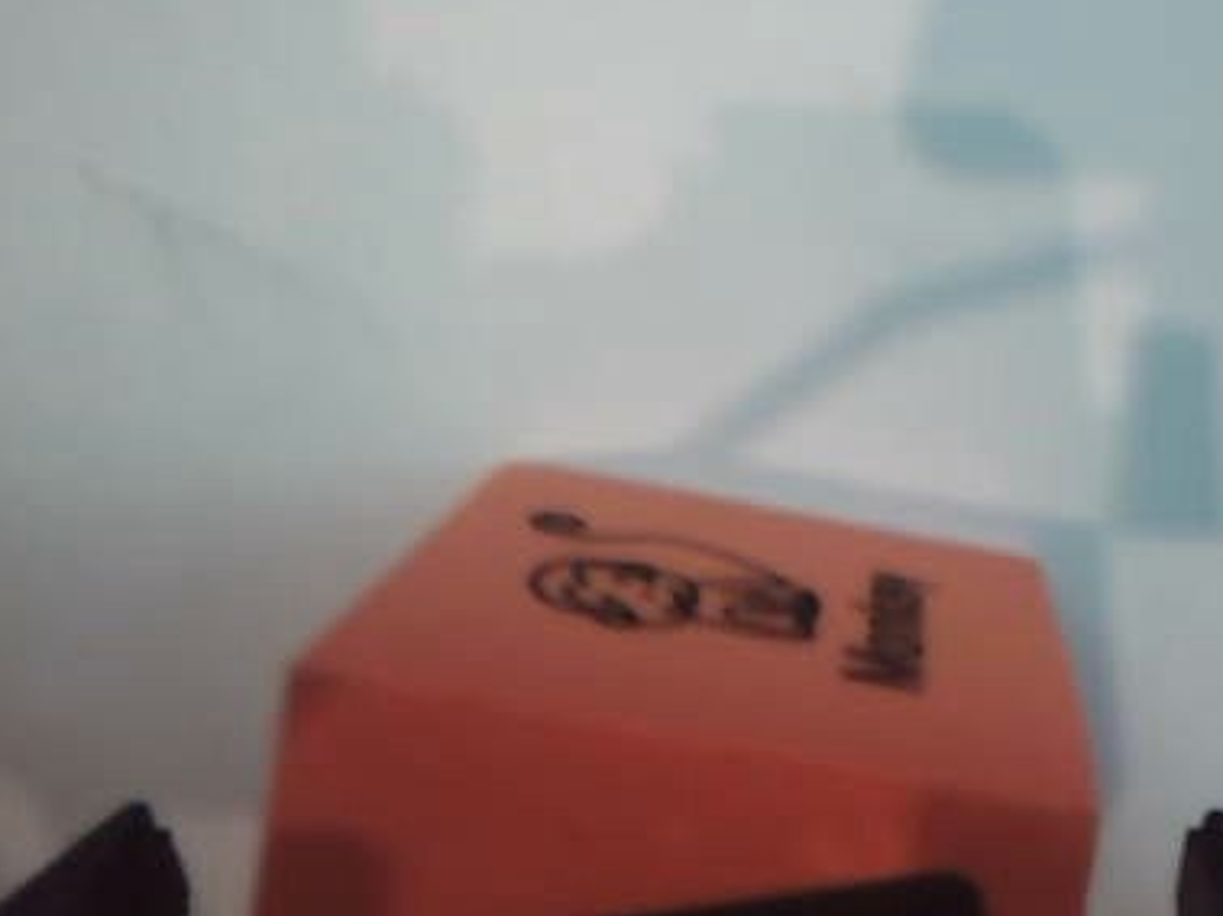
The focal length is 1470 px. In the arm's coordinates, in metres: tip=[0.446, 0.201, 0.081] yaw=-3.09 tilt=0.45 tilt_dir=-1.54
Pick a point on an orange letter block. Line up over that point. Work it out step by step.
Orange letter block: pixel (690, 820)
Going straight down, the gripper lands at: (683, 866)
Error right in the image: about 0.001 m
Error up in the image: about 0.009 m
Image right, in the arm's axes = (cos(yaw), sin(yaw)) = (cos(-3.09), sin(-3.09)) = (-0.999, -0.052)
Image up, in the arm's axes = (-sin(yaw), cos(yaw)) = (0.052, -0.999)
Move = error right * image right + error up * image up = 0.001 * (-0.999, -0.052) + 0.009 * (0.052, -0.999) = (-0.001, -0.009) m
Target = tip + move = (0.446, 0.201) + (-0.001, -0.009) = (0.445, 0.192) m
Length of the move = sqrt((-0.001)^2 + (-0.009)^2) = 0.009 m
Lined up before moving (within 0.02 m)? 0.009 < 0.02, so yes
